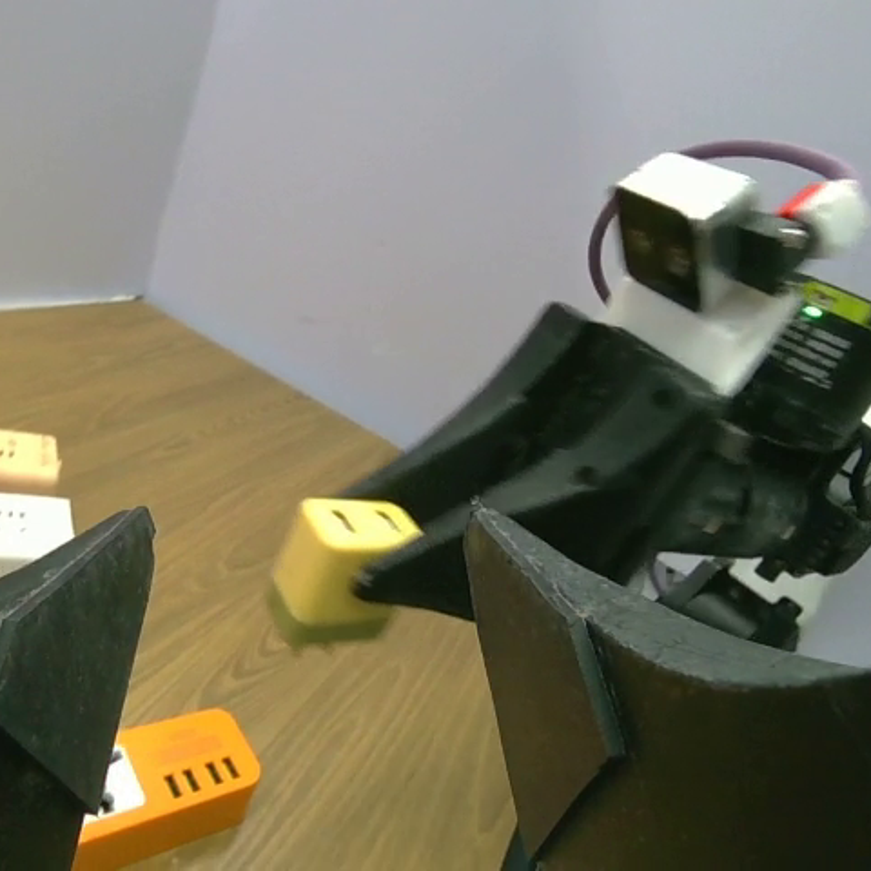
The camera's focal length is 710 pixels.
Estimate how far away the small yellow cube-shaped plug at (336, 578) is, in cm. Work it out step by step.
Real size ≈ 5.0 cm
Edges: (313, 643), (365, 501)
Apparent size = √((365 - 313)² + (643 - 501)²) = 151 px
Distance = focal length · real size / apparent size = 710 · 5.0 / 151 = 23.5 cm
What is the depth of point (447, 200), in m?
0.799
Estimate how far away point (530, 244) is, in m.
0.770
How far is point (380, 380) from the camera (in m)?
0.888
